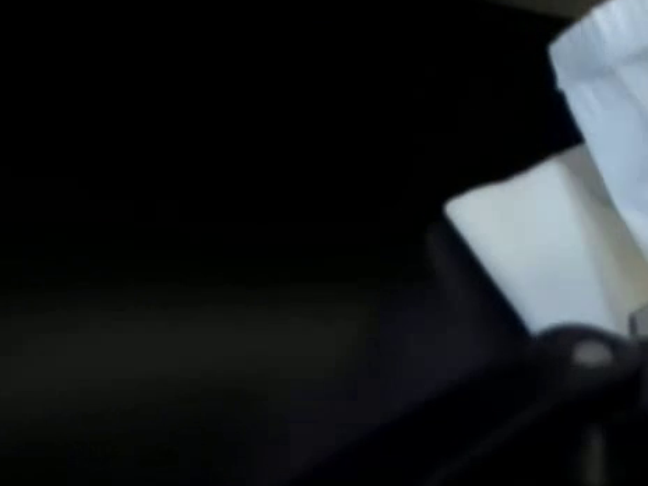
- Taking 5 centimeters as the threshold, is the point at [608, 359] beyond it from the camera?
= yes
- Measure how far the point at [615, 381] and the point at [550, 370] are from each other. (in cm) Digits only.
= 0.8
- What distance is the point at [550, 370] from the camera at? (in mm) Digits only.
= 114
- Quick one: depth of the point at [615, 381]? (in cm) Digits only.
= 11.4
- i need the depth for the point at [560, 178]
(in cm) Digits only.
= 17.9
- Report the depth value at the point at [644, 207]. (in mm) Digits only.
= 166
